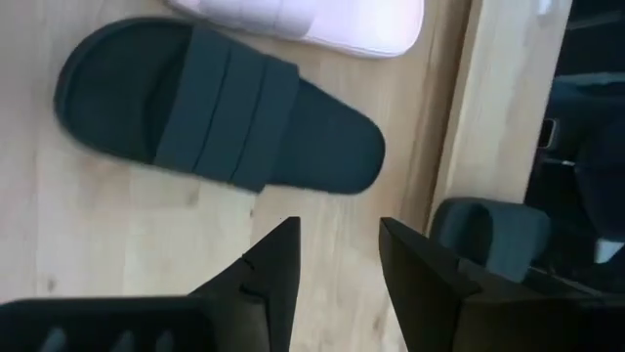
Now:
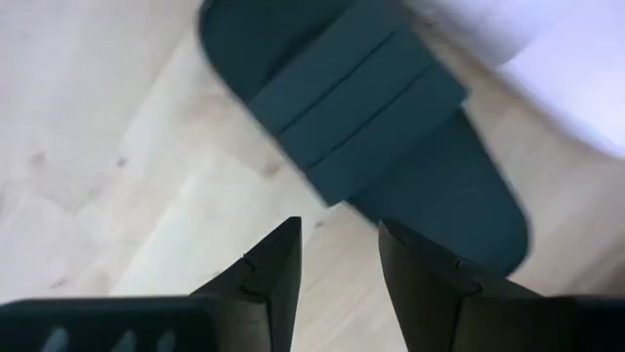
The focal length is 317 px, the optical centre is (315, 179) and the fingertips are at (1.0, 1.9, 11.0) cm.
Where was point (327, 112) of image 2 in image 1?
[221, 132]
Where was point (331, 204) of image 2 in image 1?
[260, 191]
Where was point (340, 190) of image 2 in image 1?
[261, 178]
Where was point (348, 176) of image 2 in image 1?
[261, 166]
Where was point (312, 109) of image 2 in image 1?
[208, 136]
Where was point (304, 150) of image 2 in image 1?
[221, 168]
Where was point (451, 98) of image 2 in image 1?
[292, 74]
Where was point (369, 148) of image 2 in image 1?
[263, 139]
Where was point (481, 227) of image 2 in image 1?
[354, 146]
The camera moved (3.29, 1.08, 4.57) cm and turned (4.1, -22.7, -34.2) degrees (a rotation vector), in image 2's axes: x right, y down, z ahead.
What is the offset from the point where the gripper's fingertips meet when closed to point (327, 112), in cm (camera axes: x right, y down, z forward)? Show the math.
Match in image 1: (221, 132)
Lens distortion: small
Corrected for the turn = (221, 132) rotated by (-4.1, 22.7, 34.2) degrees = (377, 148)
Shift in x = 377 - 327 = 50 px
Pixels from centre = 377 - 315 = 62 px
Depth = (focal length * move right - pixels from centre * move ahead) / shift = (317 * 3.29 - 62 * 4.57) / 50 = (1042.93 - 283.34) / 50 = 759.59 / 50 = 15.2 cm
Right of the camera = (x - centre x) * depth / focal length = (327 - 315) * 15.2 / 317 = 0.6 cm
Down from the camera = (y - centre y) * depth / focal length = (112 - 179) * 15.2 / 317 = -3.2 cm
From the fingertips = (right, down, depth) - fingertips = (0.6, -3.2, 15.2) - (1.0, 1.9, 11.0) = (-0.4, -5.1, 4.2) cm
Would closing now pinch that exact spot? no
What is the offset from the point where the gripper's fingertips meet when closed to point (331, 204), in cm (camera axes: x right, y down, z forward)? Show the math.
Match in image 1: (260, 191)
Lens distortion: small
Corrected for the turn = (260, 191) rotated by (-4.1, 22.7, 34.2) degrees = (376, 217)
Shift in x = 376 - 331 = 45 px
Pixels from centre = 376 - 315 = 61 px
Depth = (focal length * move right - pixels from centre * move ahead) / shift = (317 * 3.29 - 61 * 4.57) / 45 = (1042.93 - 278.77) / 45 = 764.16 / 45 = 17.0 cm
Right of the camera = (x - centre x) * depth / focal length = (331 - 315) * 17.0 / 317 = 0.9 cm
Down from the camera = (y - centre y) * depth / focal length = (204 - 179) * 17.0 / 317 = 1.3 cm
From the fingertips = (right, down, depth) - fingertips = (0.9, 1.3, 17.0) - (1.0, 1.9, 11.0) = (-0.1, -0.6, 6.0) cm
Would closing now pinch that exact spot? no
